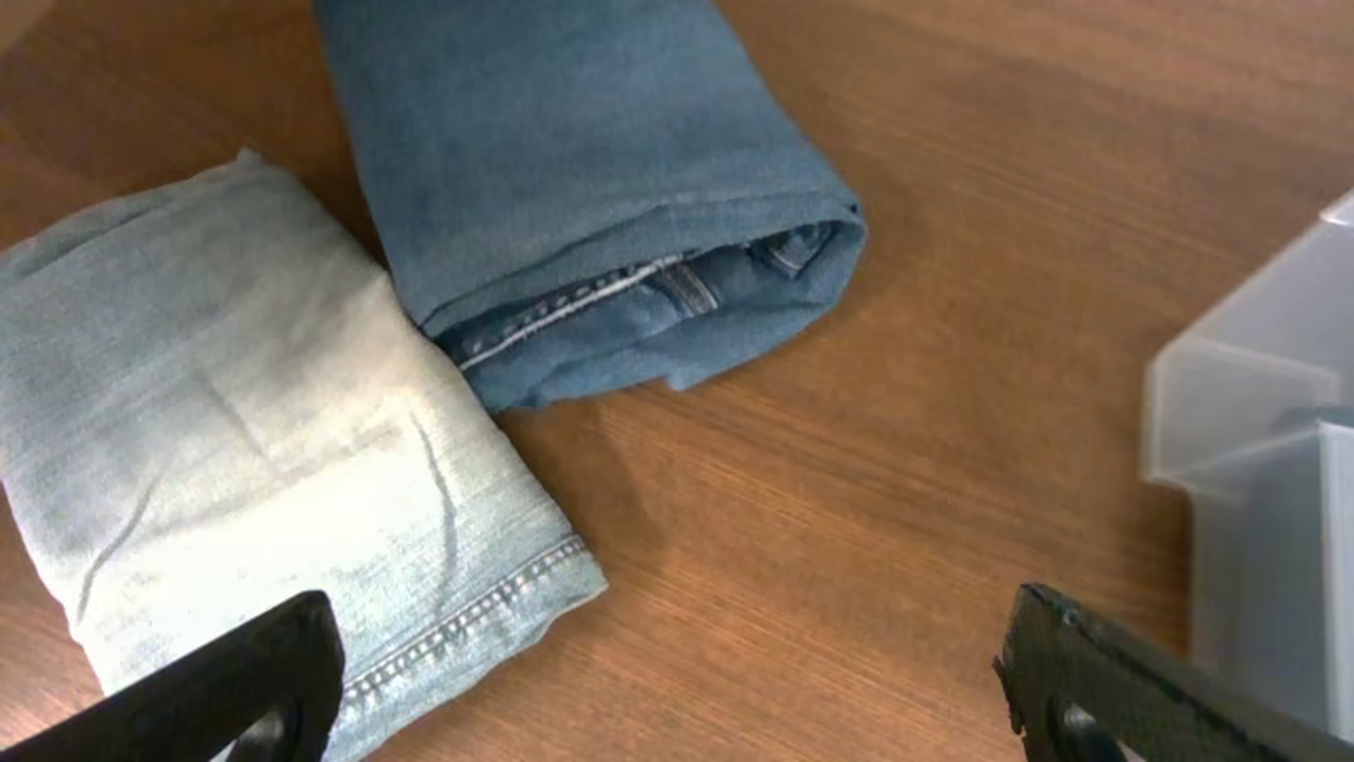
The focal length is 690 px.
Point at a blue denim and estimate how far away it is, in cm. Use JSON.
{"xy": [618, 214], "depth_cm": 26.8}
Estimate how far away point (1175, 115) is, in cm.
36.4
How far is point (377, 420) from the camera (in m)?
0.263
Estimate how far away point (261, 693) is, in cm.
7.7
